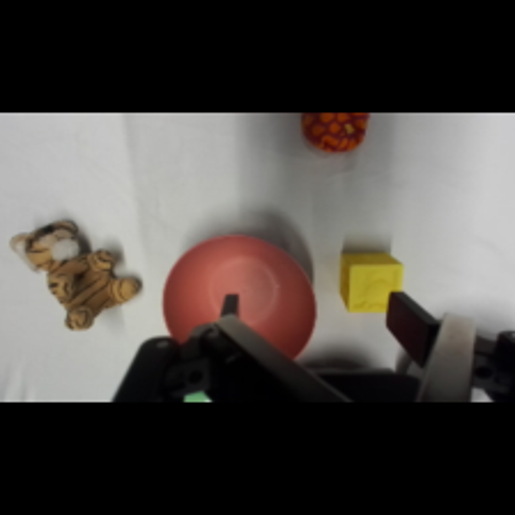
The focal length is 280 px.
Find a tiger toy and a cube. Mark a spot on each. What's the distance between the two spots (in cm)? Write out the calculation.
Tiger toy: pixel (86, 286), depth ≈ 34.4 cm
Cube: pixel (369, 281), depth ≈ 30.5 cm
Offset across the image ≈ 33.4 cm
Depth offset = 34.4 - 30.5 = 3.9 cm
Distance = √(offset across the image² + depth offset²) = √(33.4² + 3.9²) = 33.6 cm
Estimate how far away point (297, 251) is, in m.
0.35
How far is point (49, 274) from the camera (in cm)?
30.7
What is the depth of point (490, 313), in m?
0.35
